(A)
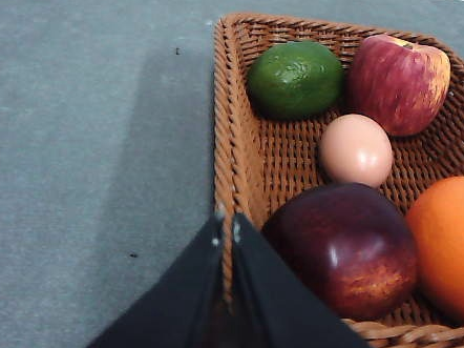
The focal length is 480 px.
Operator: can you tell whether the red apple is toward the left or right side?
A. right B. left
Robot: A
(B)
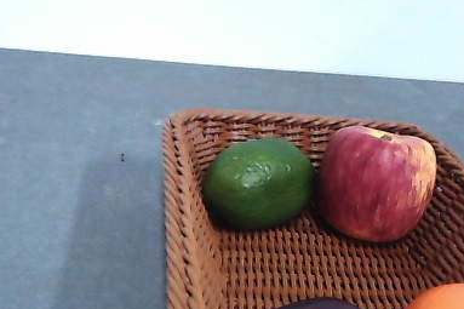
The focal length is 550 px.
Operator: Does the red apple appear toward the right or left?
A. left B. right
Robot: B
